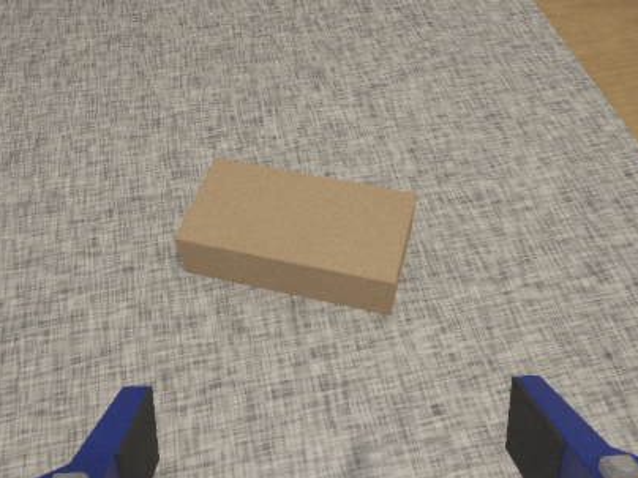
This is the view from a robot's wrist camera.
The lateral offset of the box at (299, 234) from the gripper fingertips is 0.007 m left.
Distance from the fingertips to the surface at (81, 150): 0.356 m.
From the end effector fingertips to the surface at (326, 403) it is 0.165 m.
